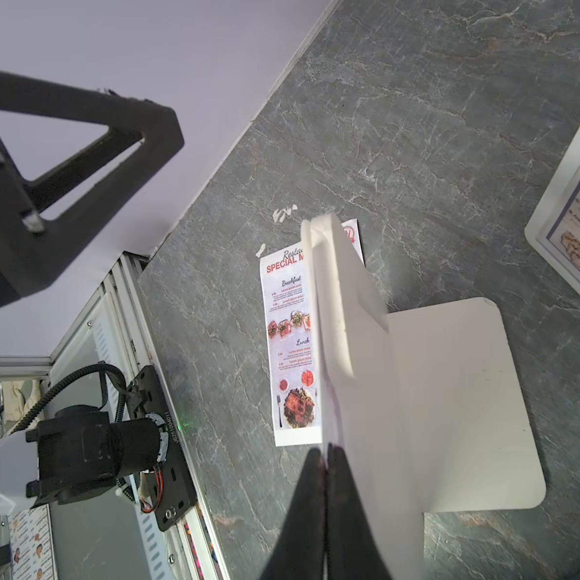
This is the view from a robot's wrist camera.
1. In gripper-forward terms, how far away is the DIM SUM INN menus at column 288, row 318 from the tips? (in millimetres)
Approx. 257 mm.
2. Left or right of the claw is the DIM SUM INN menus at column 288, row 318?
From what I can see, left.
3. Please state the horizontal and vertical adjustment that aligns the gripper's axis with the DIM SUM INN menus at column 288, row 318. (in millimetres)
The gripper should go 41 mm to the left and 114 mm down.
